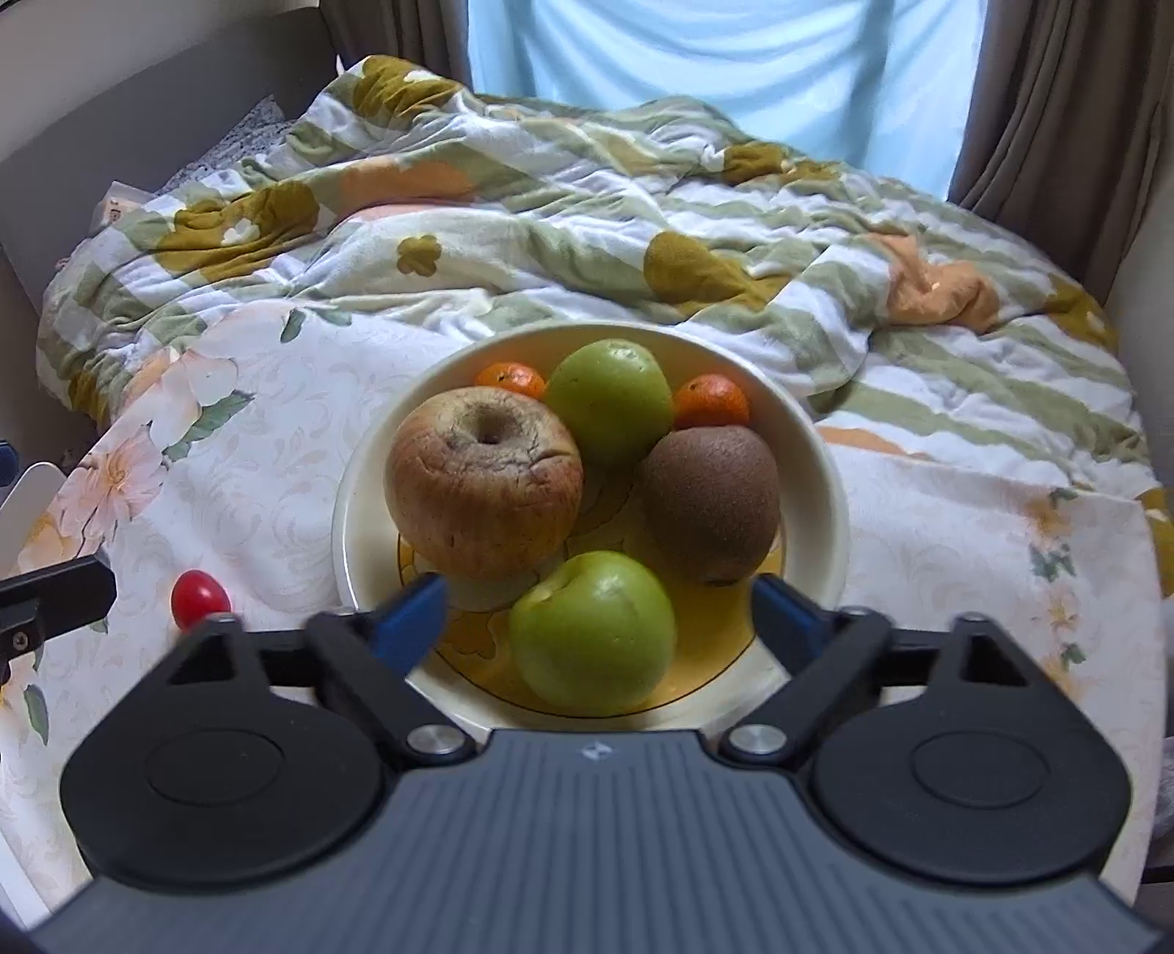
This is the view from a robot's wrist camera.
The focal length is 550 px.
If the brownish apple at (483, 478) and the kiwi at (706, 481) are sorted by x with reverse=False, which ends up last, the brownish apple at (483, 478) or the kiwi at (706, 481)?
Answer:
the kiwi
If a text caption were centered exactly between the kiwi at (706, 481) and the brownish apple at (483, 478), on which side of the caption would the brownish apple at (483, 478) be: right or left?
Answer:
left
